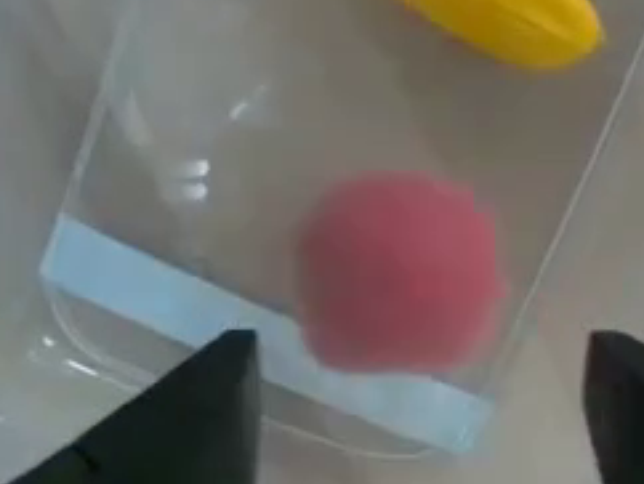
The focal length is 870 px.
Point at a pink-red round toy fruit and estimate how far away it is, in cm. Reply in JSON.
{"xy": [400, 280], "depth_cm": 15.1}
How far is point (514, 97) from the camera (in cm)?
14.6
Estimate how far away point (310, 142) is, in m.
0.147
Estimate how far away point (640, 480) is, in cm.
9.1
